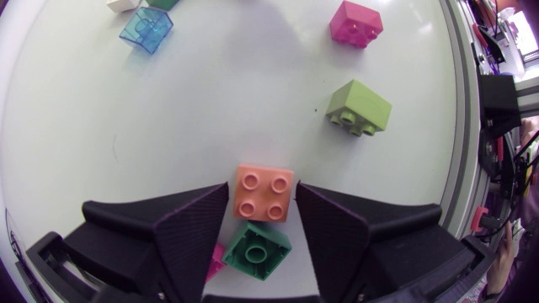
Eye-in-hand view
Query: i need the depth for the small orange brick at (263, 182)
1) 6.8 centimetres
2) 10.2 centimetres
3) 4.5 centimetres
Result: 2)
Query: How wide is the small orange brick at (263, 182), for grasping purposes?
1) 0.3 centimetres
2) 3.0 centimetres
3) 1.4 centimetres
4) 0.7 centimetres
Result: 2)
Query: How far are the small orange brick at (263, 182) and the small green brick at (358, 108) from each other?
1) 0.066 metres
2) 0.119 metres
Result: 1)
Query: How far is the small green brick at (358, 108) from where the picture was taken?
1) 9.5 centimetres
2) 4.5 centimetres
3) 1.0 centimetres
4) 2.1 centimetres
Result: 1)
